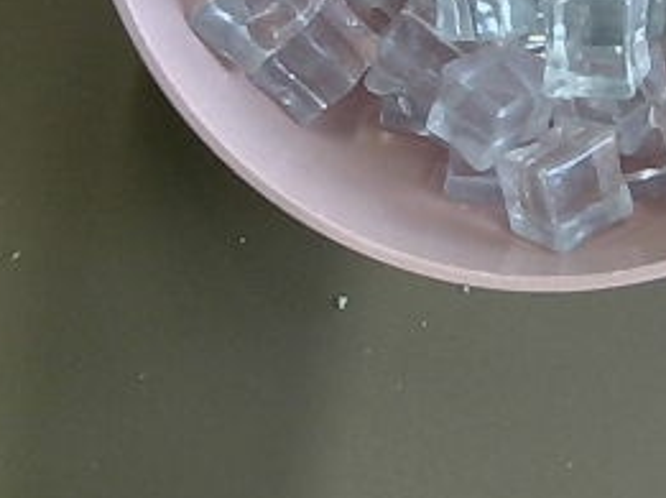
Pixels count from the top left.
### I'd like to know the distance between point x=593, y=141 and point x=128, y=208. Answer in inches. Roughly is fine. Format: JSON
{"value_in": 6}

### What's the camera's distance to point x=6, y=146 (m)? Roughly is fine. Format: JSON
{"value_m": 0.37}

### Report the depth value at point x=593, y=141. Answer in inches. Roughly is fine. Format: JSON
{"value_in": 11}

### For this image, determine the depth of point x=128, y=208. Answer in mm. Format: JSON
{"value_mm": 371}

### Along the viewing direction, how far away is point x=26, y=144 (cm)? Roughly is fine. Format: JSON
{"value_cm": 37}

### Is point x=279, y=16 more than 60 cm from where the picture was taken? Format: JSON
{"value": false}

